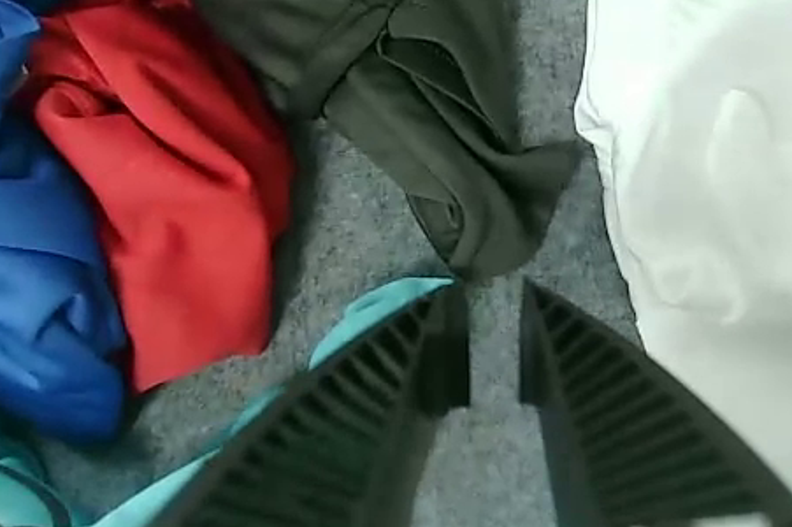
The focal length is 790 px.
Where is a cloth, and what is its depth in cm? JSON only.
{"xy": [157, 115], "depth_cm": 24.6}
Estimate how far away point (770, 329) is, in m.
0.265
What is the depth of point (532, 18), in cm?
30.9
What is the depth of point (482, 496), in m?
0.257
